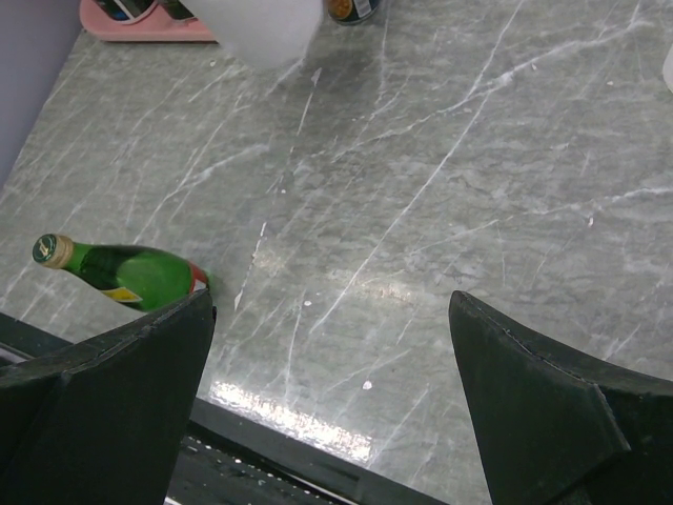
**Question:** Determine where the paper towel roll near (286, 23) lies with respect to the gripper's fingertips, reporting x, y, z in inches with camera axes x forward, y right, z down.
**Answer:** (9.8, -2.0, -9.4)

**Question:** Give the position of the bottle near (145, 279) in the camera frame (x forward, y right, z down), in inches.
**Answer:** (15.7, -7.6, 1.1)

